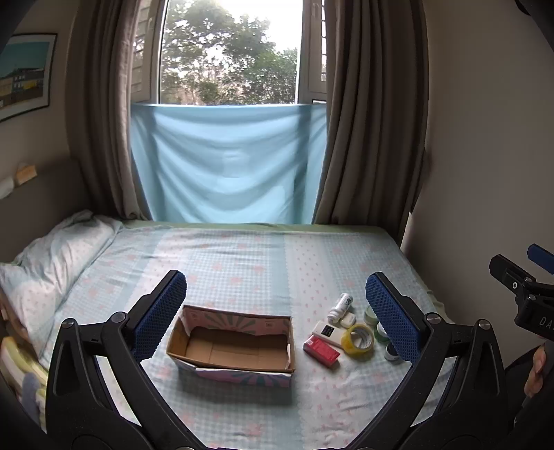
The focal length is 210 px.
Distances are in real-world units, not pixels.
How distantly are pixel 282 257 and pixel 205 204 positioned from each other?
23.18 inches

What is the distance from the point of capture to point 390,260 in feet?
2.893

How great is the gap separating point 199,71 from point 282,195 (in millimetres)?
847

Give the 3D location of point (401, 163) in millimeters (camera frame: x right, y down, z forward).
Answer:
(619, -293, 858)

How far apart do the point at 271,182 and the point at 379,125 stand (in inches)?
25.09

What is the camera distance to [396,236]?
105.0 cm

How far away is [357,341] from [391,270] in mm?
430

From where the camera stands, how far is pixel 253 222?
1.255 meters

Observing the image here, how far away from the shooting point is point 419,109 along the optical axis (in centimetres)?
70.8

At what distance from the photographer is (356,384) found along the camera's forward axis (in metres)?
0.425

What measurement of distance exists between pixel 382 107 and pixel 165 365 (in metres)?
1.241

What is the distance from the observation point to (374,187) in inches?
37.45

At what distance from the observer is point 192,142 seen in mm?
1058

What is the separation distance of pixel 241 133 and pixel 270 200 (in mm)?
409

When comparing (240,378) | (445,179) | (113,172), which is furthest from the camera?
(113,172)

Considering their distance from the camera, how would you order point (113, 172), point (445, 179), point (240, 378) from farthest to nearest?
1. point (113, 172)
2. point (445, 179)
3. point (240, 378)

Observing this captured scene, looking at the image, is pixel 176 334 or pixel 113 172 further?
pixel 113 172

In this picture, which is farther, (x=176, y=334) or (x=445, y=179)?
(x=445, y=179)

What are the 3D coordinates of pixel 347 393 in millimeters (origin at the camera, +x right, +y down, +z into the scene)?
(197, 448, 405)

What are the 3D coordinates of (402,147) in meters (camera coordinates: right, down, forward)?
(0.612, -0.361, 0.822)

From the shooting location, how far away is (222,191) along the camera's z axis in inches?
46.70

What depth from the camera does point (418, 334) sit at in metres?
0.061
